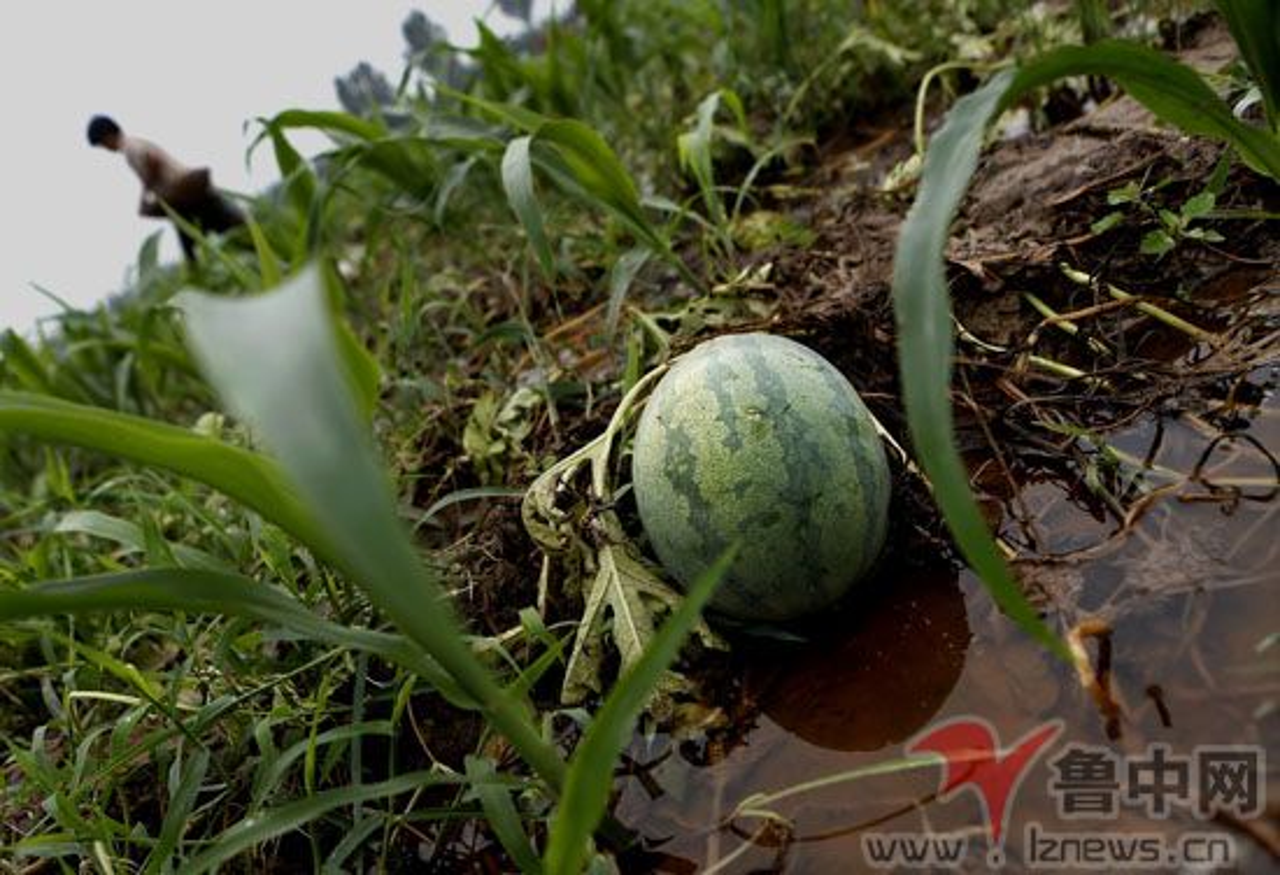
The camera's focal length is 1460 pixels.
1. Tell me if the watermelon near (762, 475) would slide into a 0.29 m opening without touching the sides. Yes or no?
Yes.
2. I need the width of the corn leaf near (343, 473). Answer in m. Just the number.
0.041
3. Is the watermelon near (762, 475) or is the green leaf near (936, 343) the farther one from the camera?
watermelon
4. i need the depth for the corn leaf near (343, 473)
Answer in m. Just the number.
0.687
